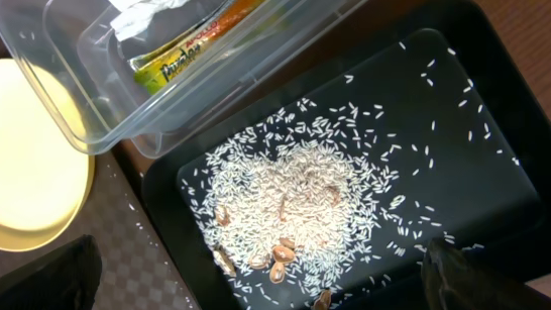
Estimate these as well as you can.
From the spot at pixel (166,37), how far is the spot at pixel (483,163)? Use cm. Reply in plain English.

The spot at pixel (166,37) and the spot at pixel (483,163) sit about 26.6 centimetres from each other.

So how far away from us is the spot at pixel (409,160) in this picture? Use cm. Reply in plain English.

The spot at pixel (409,160) sits 25.5 centimetres from the camera.

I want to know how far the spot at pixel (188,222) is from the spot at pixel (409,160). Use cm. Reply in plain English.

Between the spot at pixel (188,222) and the spot at pixel (409,160), the distance is 19.0 centimetres.

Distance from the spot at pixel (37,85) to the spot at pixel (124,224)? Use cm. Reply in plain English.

The Euclidean distance from the spot at pixel (124,224) to the spot at pixel (37,85) measures 15.5 centimetres.

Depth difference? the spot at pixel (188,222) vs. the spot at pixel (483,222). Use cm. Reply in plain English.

From the viewpoint, the spot at pixel (188,222) is farther than the spot at pixel (483,222) by approximately 3.8 centimetres.

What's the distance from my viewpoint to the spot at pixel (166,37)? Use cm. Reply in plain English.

In this image, the depth of the spot at pixel (166,37) is roughly 26.7 centimetres.

